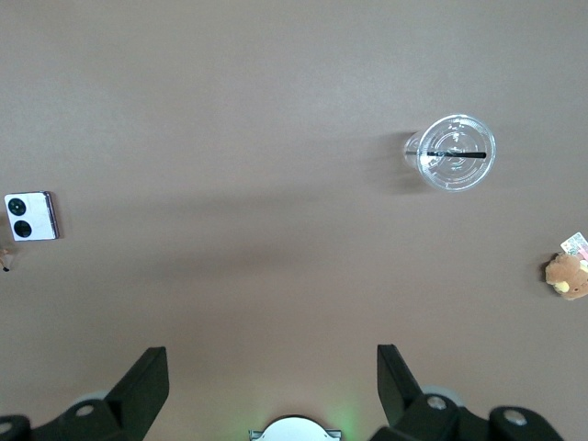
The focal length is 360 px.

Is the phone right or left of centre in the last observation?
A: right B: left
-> B
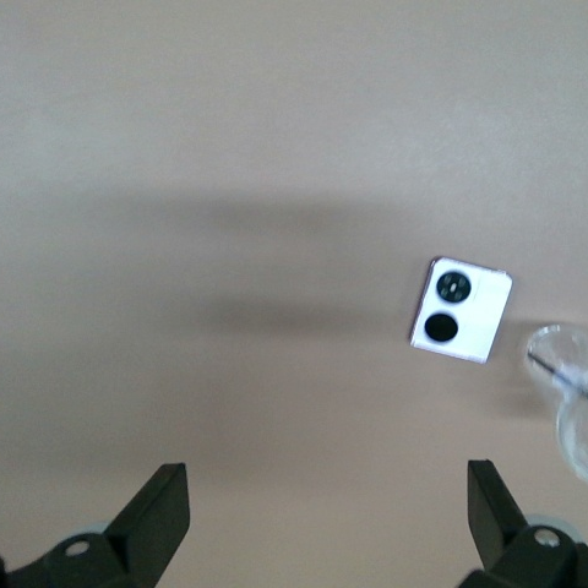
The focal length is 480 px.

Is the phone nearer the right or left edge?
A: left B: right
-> B
